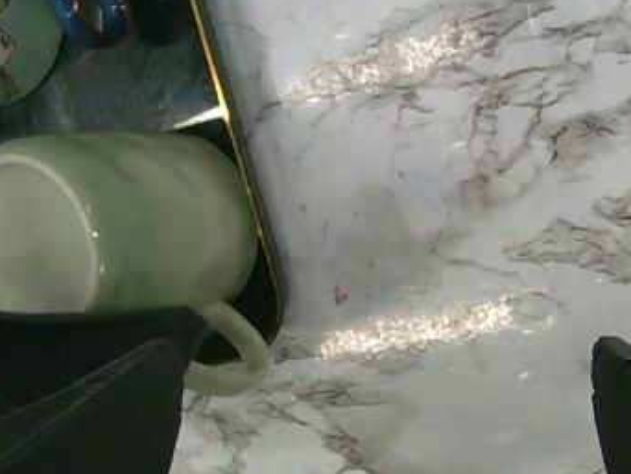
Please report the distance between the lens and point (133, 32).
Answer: Its depth is about 0.349 meters.
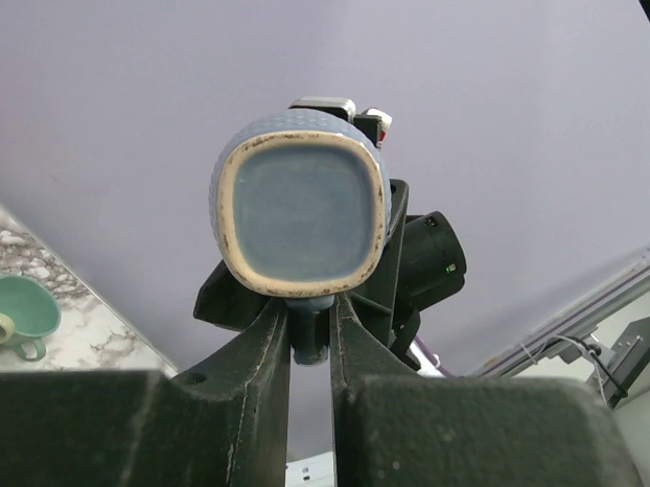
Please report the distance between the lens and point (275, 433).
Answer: Its depth is about 0.090 meters.
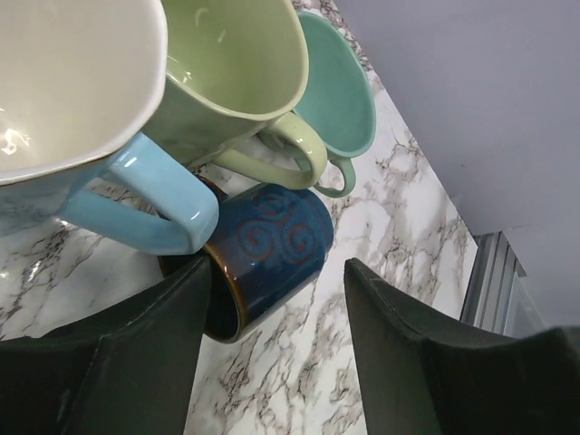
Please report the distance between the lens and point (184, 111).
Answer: Its depth is about 0.130 meters.
